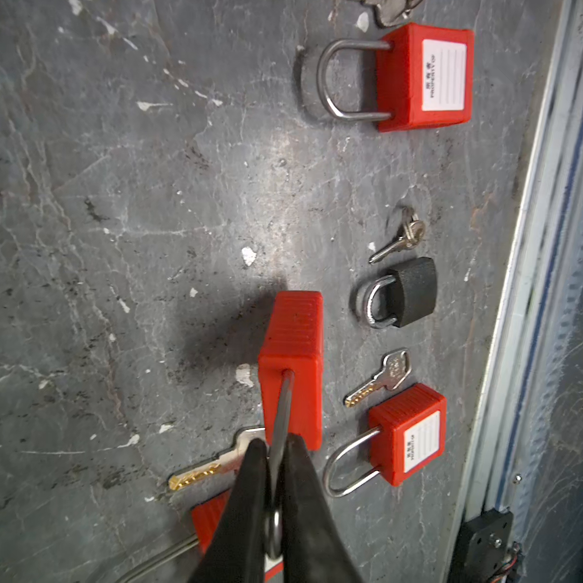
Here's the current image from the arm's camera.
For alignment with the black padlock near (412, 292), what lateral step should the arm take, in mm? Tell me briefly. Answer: Roughly 76mm to the right.
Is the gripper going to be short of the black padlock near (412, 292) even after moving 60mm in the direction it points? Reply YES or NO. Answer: YES.
